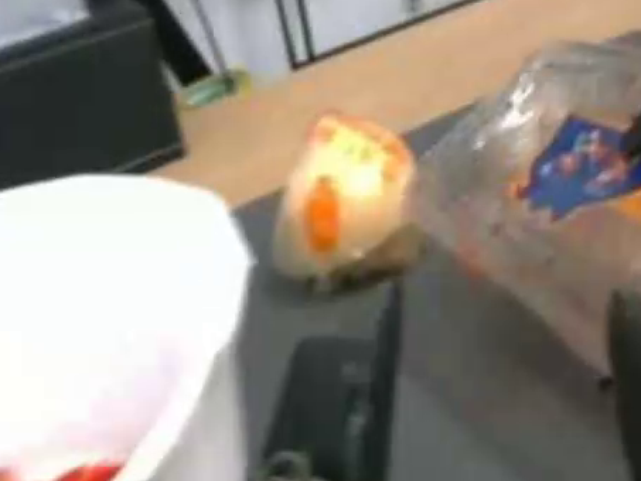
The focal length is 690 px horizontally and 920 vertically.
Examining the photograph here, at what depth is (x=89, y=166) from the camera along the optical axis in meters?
0.598

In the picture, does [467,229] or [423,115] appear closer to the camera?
[467,229]

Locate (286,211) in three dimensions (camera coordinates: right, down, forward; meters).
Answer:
(-0.016, -0.011, 0.383)

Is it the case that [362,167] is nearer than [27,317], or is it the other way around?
[27,317]

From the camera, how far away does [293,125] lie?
635mm

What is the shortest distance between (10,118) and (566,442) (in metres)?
0.472

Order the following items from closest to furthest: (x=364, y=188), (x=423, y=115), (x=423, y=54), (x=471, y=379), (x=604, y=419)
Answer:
(x=604, y=419) → (x=471, y=379) → (x=364, y=188) → (x=423, y=115) → (x=423, y=54)

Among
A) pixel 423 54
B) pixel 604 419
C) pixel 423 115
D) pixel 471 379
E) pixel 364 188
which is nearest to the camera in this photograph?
pixel 604 419

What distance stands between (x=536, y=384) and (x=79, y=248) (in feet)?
0.605

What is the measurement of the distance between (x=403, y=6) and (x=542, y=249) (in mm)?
3208

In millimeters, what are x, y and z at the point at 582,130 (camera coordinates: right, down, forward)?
(113, -36, 289)

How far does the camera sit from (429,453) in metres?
0.268

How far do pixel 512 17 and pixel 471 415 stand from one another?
530 millimetres

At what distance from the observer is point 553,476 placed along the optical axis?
0.238m

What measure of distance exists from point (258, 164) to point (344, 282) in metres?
0.213

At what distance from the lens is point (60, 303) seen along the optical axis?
0.926 ft

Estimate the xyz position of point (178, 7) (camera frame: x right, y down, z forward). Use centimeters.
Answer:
(-52.0, -65.9, 286.8)

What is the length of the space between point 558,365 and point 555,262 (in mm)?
44

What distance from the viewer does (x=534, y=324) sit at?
31.2cm

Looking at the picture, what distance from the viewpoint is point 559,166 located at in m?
0.286

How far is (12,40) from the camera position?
23.13 inches

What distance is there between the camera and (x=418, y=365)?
0.314 metres

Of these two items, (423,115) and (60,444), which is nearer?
(60,444)
